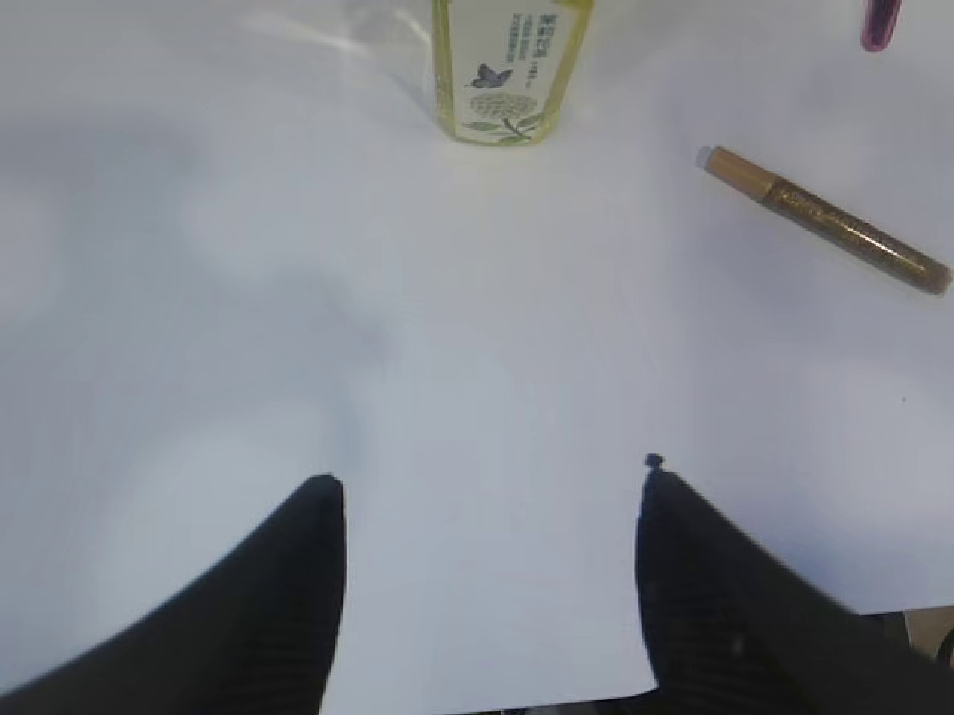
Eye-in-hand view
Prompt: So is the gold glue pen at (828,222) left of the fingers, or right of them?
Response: The answer is right.

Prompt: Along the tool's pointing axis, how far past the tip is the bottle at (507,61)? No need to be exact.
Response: 20cm along the approach axis.

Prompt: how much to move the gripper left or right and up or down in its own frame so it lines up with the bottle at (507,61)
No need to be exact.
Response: You'd move 1cm to the right and 7cm up.

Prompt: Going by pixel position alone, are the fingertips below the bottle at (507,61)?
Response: Yes.

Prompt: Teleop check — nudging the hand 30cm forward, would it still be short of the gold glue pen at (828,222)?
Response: No.

